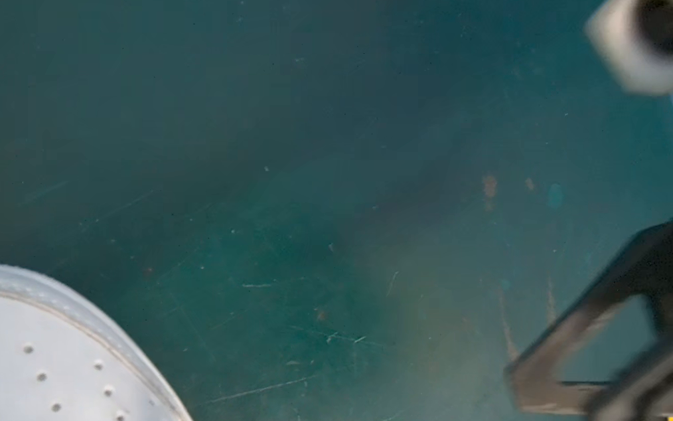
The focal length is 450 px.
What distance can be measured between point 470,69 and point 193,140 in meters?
0.19

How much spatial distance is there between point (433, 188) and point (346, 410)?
0.13 m

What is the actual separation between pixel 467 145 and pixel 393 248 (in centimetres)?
9.0

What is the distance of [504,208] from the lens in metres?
0.29

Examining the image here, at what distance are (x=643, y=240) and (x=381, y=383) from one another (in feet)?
0.42

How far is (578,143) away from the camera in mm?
353

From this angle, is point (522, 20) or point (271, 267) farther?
point (522, 20)

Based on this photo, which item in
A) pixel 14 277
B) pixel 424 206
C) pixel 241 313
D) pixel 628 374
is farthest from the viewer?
pixel 424 206

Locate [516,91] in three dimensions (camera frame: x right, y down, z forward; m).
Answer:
(0.125, -0.072, 0.327)

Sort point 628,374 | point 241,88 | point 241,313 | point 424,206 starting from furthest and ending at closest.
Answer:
1. point 424,206
2. point 241,88
3. point 241,313
4. point 628,374

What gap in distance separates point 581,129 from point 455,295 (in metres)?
0.19

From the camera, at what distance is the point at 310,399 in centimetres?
19.7

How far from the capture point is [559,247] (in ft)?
1.04

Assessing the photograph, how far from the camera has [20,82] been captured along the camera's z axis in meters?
0.18

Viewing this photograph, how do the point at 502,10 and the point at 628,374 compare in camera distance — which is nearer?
the point at 628,374

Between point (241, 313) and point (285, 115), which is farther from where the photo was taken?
point (285, 115)

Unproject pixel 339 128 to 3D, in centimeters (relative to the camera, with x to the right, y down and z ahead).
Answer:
(0.2, -3.6, 24.2)

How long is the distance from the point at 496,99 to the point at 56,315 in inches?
11.01

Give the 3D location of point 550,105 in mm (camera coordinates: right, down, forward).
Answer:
(157, -67, 344)

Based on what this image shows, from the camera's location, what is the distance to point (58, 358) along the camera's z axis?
12.3cm

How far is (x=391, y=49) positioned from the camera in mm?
274

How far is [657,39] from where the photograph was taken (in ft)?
0.42

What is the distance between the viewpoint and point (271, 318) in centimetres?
19.8
